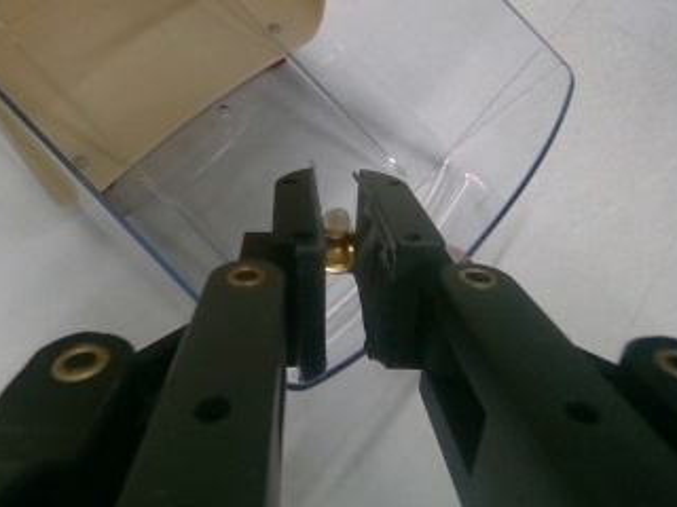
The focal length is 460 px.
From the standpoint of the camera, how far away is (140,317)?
149 millimetres

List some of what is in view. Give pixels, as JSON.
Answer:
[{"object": "clear drawer", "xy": [493, 127]}, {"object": "small brass knob", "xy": [339, 252]}]

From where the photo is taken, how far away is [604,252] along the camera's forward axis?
184 millimetres

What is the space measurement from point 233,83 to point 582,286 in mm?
151

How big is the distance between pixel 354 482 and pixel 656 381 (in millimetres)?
98

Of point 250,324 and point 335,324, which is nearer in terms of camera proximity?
point 250,324

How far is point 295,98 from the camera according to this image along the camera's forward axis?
0.194 m

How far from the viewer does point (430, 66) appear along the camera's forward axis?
21.1cm

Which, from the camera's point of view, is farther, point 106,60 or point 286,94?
point 286,94

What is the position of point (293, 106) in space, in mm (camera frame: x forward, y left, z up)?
(192, 19, 62)

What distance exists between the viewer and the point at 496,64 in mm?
217

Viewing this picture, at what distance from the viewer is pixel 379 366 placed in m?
0.153

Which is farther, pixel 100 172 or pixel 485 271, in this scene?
pixel 100 172

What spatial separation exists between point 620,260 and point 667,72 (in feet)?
0.370

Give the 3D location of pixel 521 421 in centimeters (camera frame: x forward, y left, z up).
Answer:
(5.5, -2.1, -1.9)

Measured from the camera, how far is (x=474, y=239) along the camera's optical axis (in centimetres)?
17.8

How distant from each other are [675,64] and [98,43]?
0.865ft

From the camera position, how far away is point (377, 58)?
20.9 cm
